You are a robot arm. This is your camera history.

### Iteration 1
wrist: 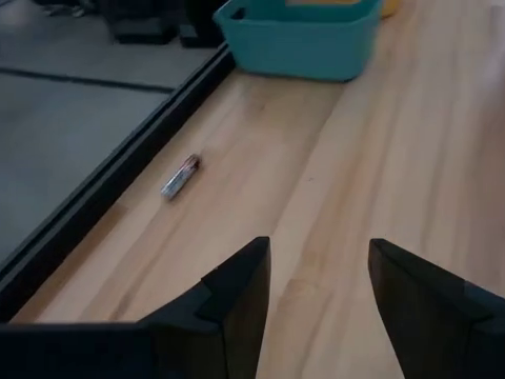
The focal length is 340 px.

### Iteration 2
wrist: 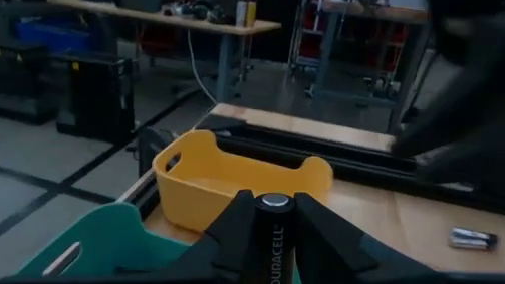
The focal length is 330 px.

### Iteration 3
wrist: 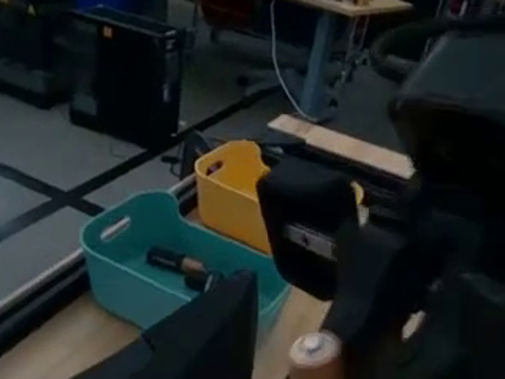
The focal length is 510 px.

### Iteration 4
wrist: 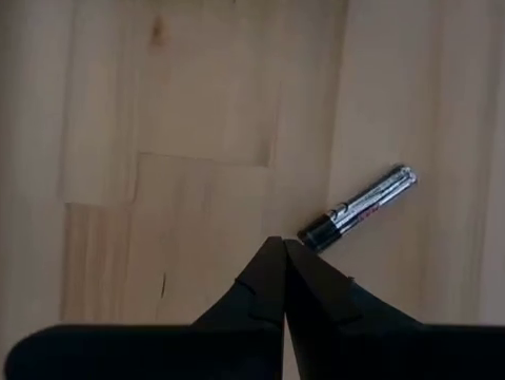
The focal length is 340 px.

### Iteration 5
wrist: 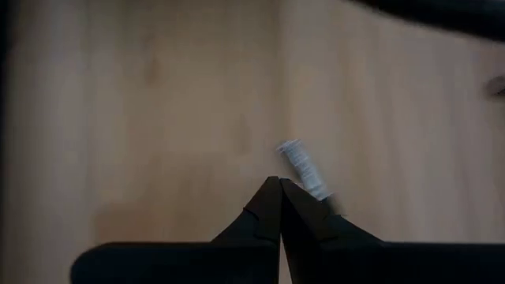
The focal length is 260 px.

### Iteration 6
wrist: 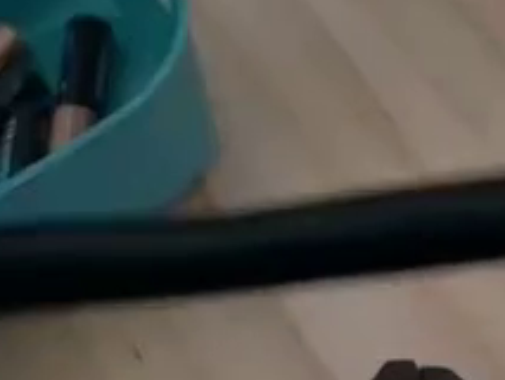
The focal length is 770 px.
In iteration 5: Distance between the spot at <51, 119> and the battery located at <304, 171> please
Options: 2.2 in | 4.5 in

4.5 in

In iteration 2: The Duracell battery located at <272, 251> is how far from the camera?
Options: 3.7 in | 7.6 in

3.7 in

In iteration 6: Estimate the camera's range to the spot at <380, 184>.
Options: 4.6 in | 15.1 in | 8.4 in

8.4 in

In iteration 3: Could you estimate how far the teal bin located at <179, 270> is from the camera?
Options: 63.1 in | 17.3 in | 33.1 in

17.3 in

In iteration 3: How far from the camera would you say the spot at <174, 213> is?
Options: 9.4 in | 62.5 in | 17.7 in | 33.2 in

17.7 in

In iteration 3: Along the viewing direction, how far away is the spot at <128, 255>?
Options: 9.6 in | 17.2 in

17.2 in

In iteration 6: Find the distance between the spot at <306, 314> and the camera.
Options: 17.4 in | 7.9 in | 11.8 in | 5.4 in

7.9 in

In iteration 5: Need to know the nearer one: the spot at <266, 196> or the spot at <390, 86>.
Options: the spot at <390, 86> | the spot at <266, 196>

the spot at <266, 196>

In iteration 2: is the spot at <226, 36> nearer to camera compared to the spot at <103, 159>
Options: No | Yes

No

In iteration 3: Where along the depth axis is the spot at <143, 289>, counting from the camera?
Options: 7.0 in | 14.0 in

14.0 in

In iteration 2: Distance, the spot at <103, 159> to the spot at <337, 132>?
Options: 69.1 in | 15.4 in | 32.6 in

69.1 in

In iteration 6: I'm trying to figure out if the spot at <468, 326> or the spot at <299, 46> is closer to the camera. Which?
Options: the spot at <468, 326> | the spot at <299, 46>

the spot at <468, 326>

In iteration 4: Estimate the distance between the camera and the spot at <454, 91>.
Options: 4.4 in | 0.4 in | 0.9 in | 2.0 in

4.4 in

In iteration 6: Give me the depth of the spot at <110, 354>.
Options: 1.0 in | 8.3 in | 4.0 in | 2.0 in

8.3 in

